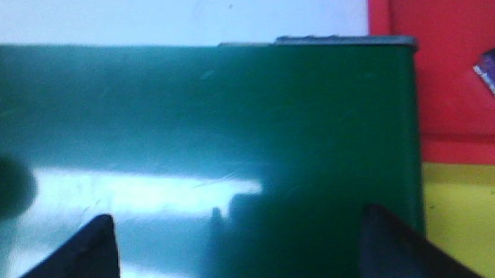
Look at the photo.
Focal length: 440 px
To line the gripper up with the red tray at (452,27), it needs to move 15.0 cm right.
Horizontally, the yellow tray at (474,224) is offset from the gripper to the right.
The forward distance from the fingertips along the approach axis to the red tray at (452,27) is 22.3 cm.
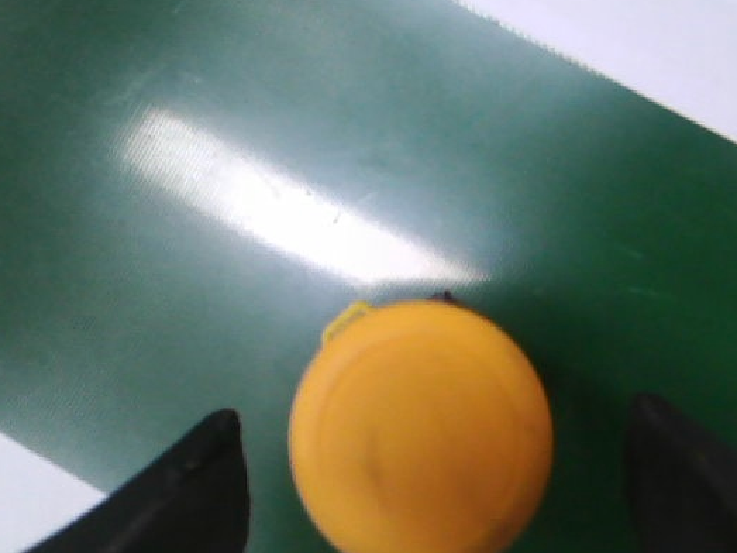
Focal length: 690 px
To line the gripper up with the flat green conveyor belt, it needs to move 5.0 cm right.
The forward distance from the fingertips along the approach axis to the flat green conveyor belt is 6.6 cm.
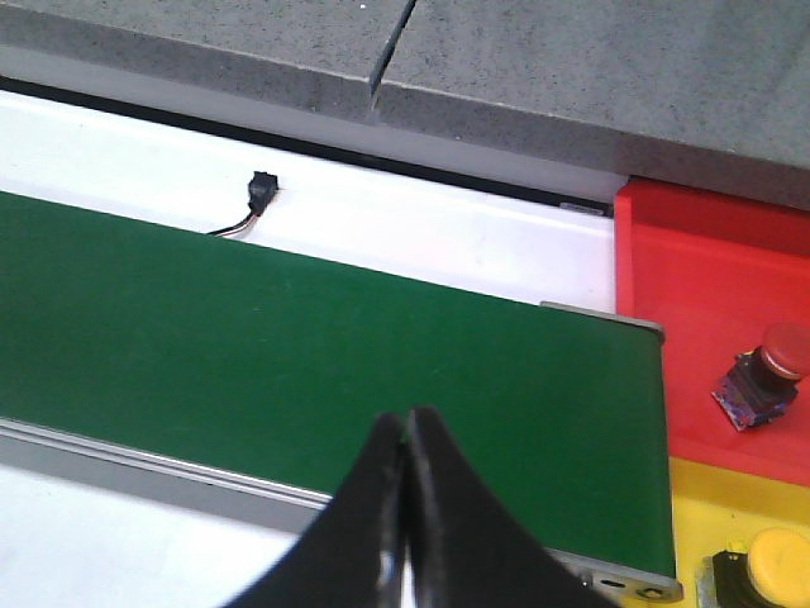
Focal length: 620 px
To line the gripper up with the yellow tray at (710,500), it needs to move 18.8 cm right.
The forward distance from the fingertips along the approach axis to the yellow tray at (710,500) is 22.4 cm.
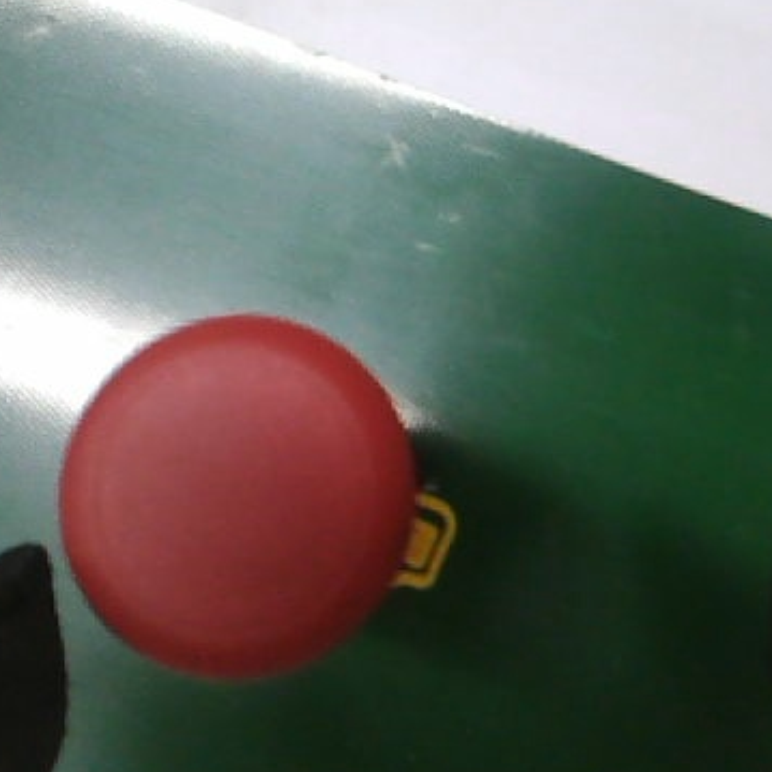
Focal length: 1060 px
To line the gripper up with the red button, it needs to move 1.9 cm left.
